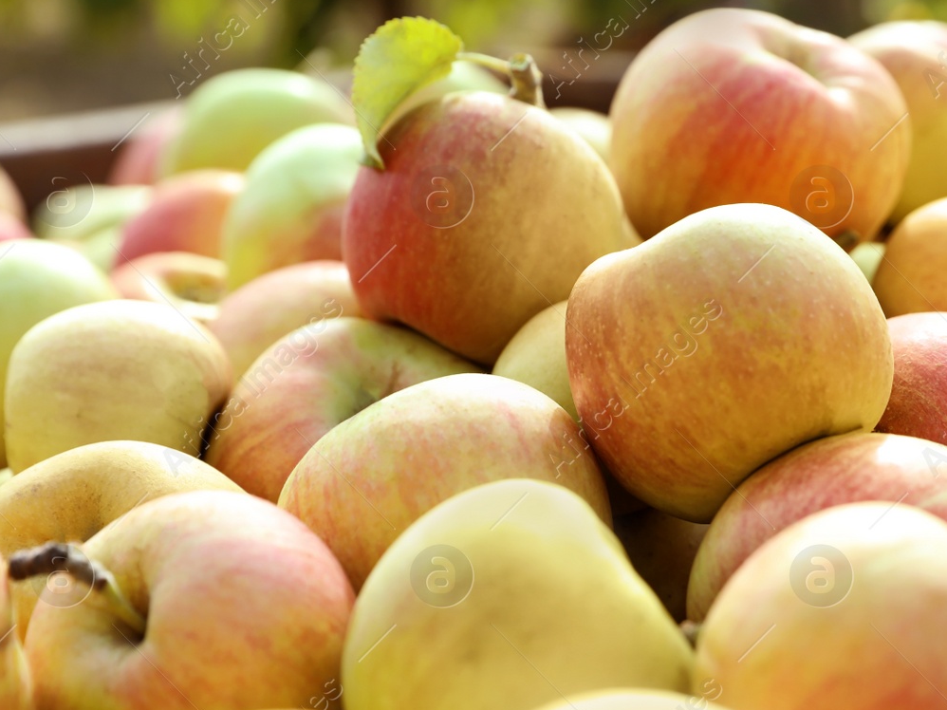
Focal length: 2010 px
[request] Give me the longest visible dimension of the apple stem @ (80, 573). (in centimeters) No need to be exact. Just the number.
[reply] 3
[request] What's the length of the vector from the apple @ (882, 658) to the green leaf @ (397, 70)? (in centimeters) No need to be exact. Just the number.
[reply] 24
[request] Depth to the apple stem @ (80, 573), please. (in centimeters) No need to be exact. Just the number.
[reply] 41
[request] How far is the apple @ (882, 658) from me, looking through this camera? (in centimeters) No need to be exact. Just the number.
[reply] 37
